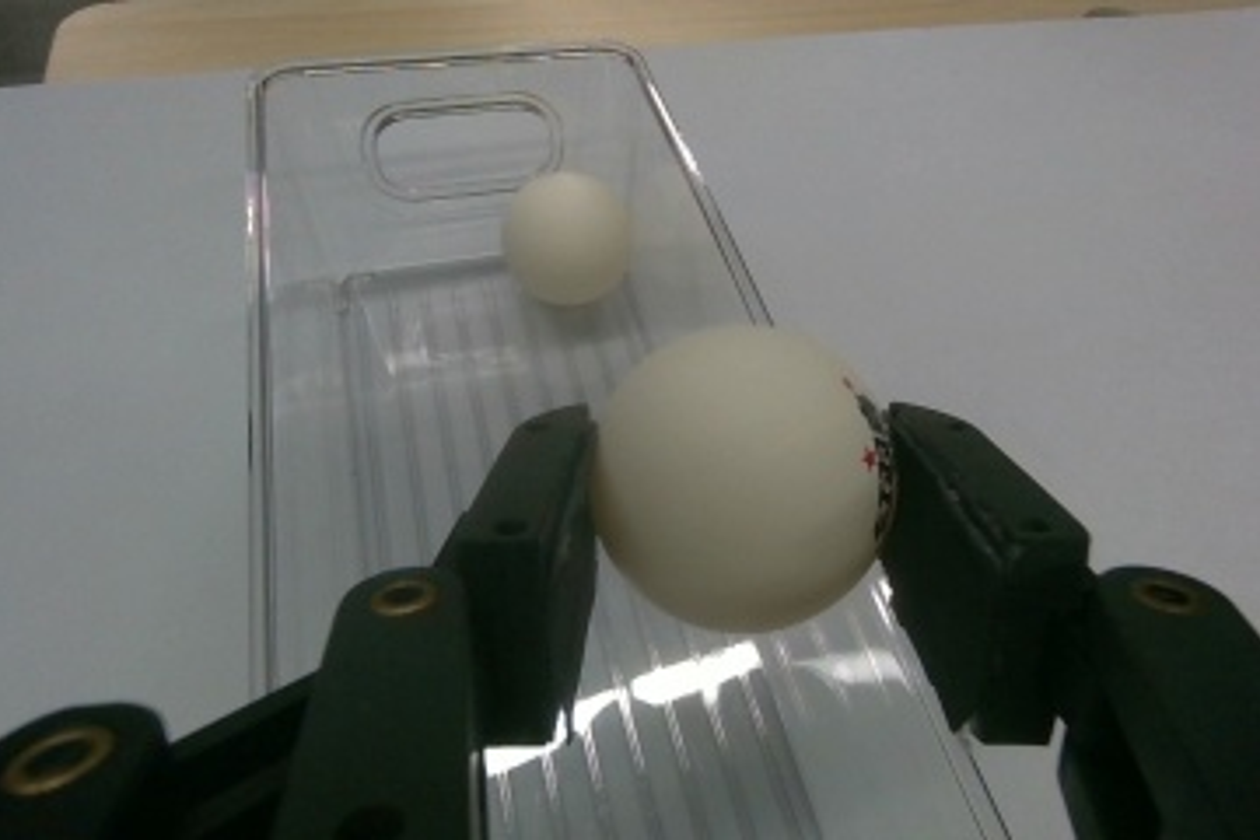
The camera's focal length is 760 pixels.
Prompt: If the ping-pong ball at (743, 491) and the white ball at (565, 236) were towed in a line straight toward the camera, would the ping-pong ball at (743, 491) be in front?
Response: yes

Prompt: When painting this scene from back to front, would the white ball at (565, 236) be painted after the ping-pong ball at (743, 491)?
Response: no

